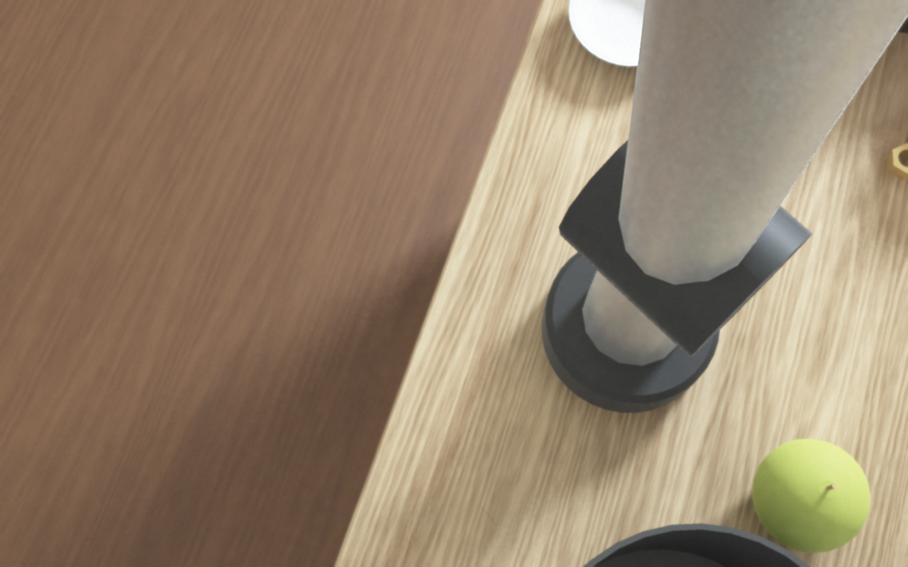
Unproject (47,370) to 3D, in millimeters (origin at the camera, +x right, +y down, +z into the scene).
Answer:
(-567, 121, 1472)

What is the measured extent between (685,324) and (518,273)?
208 millimetres

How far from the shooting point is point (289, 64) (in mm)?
1631

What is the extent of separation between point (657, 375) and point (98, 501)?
1029mm

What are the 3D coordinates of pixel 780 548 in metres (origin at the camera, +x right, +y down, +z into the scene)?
(0.161, 0.131, 0.520)

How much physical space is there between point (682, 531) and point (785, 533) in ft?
0.278

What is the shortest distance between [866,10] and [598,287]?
1.193ft

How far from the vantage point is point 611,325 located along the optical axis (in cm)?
56.5

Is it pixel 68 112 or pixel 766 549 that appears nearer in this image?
pixel 766 549

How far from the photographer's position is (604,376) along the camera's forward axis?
1.996 feet

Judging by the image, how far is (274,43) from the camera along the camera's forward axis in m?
1.643

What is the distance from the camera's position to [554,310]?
621mm

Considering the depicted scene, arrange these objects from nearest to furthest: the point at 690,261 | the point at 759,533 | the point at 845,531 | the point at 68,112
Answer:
the point at 690,261
the point at 845,531
the point at 759,533
the point at 68,112

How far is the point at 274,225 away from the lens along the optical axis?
1.545m

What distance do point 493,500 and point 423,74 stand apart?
110.7 cm

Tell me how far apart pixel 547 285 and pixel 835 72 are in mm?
432

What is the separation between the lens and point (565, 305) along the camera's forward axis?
0.622 metres

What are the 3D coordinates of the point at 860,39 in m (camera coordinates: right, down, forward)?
(0.084, -0.051, 0.219)

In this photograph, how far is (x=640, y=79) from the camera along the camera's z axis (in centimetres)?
30.3

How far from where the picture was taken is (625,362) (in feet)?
1.997

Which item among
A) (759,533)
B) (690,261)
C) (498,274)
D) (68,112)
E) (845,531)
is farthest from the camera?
(68,112)

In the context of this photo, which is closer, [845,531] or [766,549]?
[766,549]

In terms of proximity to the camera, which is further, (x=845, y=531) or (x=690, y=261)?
(x=845, y=531)
